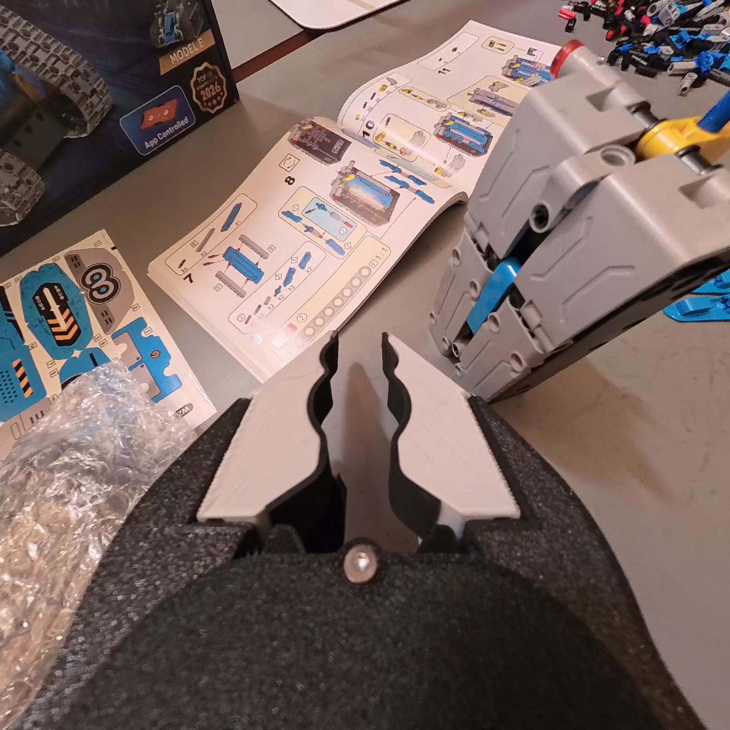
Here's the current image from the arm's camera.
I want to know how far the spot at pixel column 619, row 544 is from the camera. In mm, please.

136 millimetres

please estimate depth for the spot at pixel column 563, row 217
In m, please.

0.073 metres

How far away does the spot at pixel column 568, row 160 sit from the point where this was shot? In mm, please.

67 millimetres

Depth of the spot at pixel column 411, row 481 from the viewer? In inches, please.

2.7 inches

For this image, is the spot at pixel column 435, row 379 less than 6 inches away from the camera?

Yes

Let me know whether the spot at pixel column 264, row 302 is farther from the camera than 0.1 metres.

Yes

